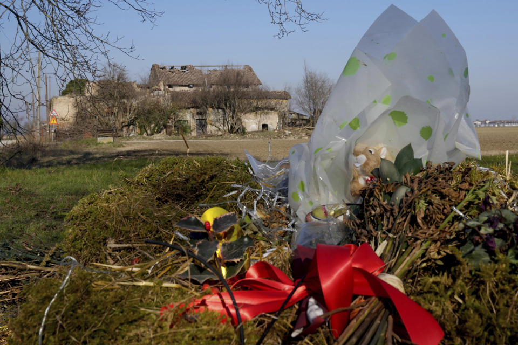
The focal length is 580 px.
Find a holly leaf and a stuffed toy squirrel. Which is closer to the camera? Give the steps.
Holly leaf: pixel (197, 274), depth: about 87.2 cm
Stuffed toy squirrel: pixel (365, 165), depth: about 108.3 cm
Depths: 87.2 < 108.3
Closer to the camera: holly leaf
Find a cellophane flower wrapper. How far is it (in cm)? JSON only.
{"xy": [388, 107], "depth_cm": 111.1}
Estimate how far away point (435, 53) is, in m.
1.11
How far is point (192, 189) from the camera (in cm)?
129.7
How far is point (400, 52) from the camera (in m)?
1.12
